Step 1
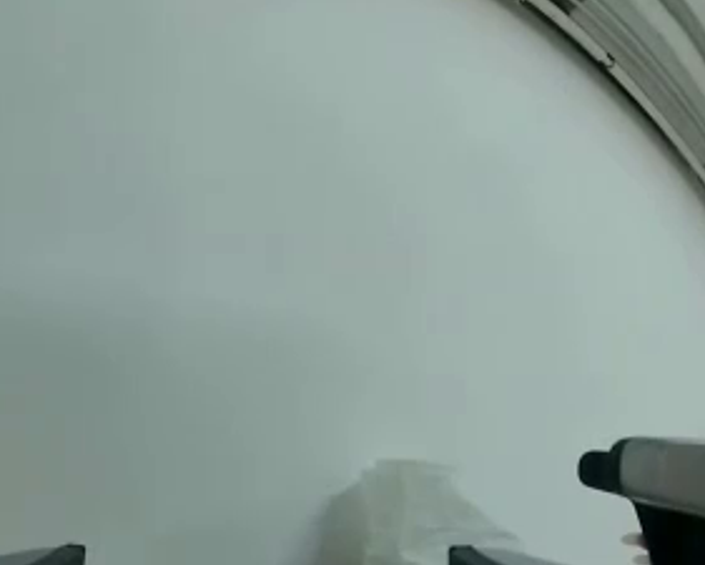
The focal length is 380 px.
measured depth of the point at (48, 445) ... 15 cm.
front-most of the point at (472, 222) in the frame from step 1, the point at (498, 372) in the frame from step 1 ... The point at (498, 372) in the frame from step 1.
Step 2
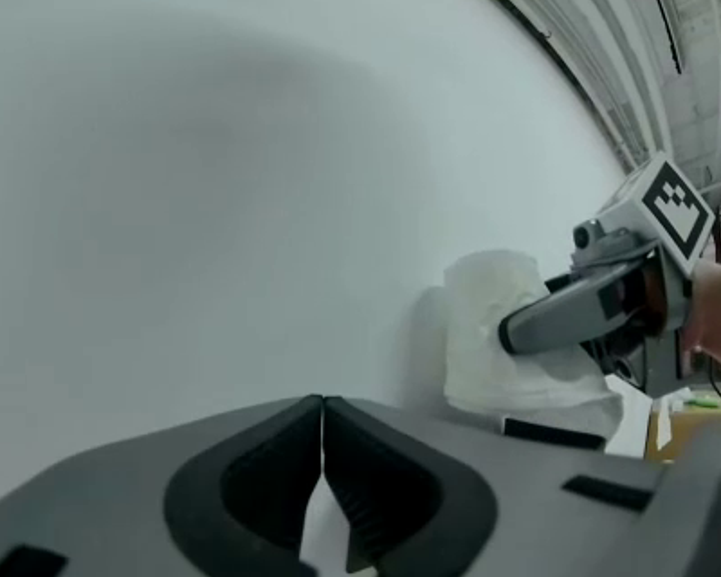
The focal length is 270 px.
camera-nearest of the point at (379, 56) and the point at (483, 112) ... The point at (379, 56).
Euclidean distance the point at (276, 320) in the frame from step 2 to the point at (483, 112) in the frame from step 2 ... 36 cm.
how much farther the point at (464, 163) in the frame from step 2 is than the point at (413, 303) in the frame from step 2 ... 6 cm.
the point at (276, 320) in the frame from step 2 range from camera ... 15 cm.
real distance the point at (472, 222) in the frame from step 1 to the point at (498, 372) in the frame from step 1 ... 14 cm.
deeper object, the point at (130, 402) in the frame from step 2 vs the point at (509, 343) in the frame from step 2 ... The point at (509, 343) in the frame from step 2.
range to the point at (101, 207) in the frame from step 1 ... 22 cm.
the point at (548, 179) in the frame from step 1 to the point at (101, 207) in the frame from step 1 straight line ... 50 cm.
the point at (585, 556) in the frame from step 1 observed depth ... 33 cm.
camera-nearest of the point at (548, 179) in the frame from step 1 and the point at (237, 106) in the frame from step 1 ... The point at (237, 106) in the frame from step 1.
